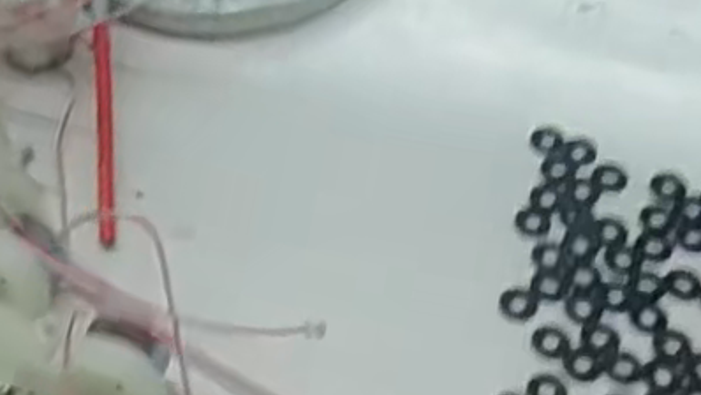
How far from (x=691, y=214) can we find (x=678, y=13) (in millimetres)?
84

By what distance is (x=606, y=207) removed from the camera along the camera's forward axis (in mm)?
341

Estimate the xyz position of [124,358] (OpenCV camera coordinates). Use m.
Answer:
(-0.058, 0.042, 0.282)

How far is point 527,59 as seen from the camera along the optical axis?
37.8cm

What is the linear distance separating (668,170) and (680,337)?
5.8 centimetres

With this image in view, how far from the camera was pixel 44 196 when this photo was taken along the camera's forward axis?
340 millimetres

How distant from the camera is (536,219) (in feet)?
1.107

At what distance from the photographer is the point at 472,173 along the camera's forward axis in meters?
0.349

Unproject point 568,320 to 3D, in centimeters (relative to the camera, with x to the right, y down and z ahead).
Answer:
(6.0, 3.4, 31.7)

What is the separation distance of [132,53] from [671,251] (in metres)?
0.182

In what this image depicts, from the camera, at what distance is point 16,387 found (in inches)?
10.97

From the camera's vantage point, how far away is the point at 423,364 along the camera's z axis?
1.014 ft

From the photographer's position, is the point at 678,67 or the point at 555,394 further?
the point at 678,67

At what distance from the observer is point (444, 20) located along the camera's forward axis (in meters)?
0.389

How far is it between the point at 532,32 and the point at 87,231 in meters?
0.165

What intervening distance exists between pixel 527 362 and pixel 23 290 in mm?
138

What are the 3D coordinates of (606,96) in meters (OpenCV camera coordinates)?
(0.082, -0.033, 0.366)

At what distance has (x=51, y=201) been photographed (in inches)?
13.43
